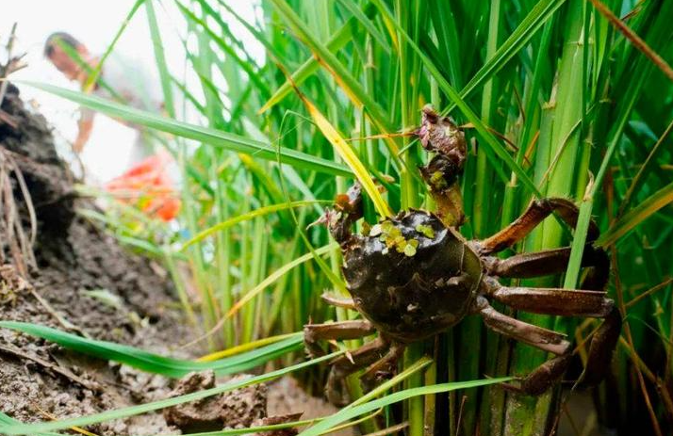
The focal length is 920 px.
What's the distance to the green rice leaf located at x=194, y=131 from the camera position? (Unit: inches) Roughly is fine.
About 16 inches.
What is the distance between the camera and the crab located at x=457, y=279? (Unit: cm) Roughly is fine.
42 centimeters.
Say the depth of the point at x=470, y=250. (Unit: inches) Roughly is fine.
Its depth is about 17 inches.
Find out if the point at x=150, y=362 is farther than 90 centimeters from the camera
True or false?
false
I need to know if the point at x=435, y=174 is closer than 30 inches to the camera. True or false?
true
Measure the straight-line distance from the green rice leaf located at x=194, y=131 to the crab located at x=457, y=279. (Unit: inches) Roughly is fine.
About 5 inches apart.
